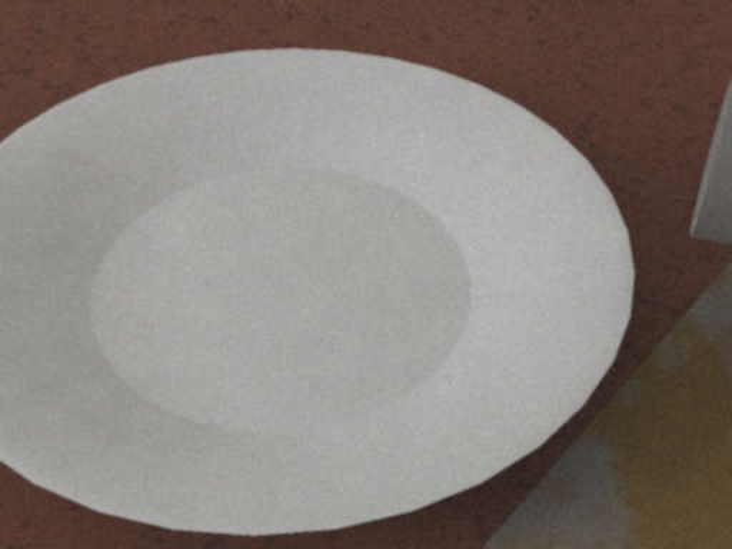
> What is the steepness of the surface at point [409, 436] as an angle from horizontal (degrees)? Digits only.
27
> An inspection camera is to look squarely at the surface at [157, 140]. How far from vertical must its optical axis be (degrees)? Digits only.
28
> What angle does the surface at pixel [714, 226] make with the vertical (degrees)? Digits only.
20
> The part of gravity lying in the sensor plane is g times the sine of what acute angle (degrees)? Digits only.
47
